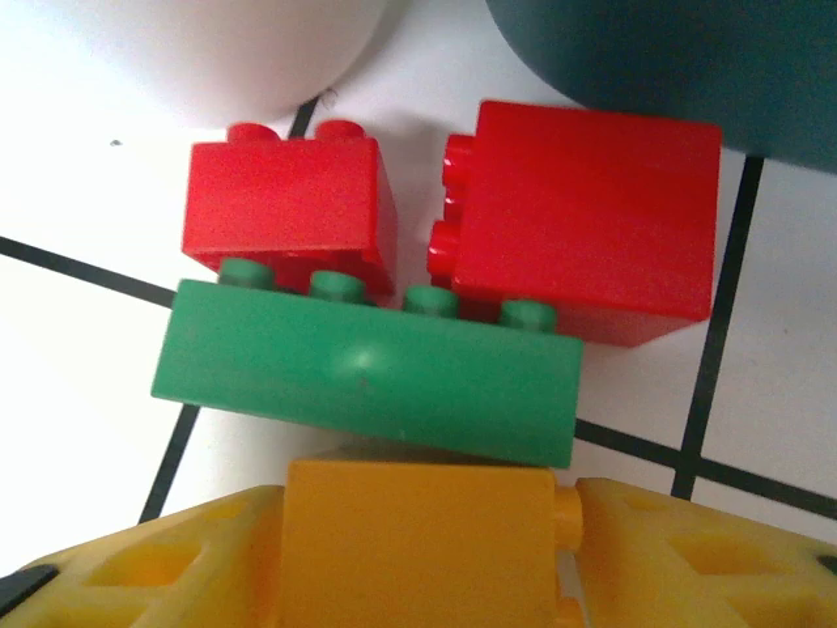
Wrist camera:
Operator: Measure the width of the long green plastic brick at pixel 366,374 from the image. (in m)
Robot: Around 0.019 meters
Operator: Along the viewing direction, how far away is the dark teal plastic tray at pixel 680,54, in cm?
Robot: Around 8.0 centimeters
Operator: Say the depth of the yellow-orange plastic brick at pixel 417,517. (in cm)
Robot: Around 7.0 centimeters
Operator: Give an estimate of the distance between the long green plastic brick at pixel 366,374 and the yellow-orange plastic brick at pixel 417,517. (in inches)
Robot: Around 0.8 inches
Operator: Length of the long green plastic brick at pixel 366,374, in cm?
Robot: Around 6.3 centimeters
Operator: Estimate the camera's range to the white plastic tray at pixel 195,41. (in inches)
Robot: Around 3.3 inches
